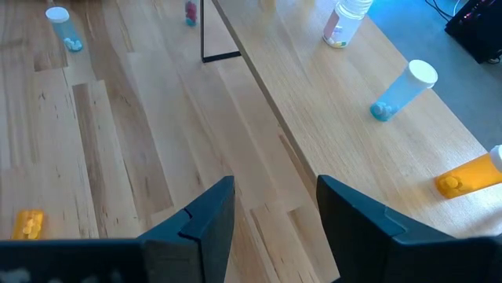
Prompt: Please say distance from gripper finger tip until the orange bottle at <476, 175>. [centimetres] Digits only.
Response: 19.2

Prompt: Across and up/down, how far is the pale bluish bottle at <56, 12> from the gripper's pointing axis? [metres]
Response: 0.296 to the left, then 0.101 up

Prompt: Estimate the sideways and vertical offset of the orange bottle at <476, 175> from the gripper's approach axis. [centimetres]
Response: 16.7 to the right, then 4.1 down

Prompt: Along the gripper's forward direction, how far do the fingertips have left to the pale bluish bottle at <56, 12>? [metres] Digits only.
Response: 0.303

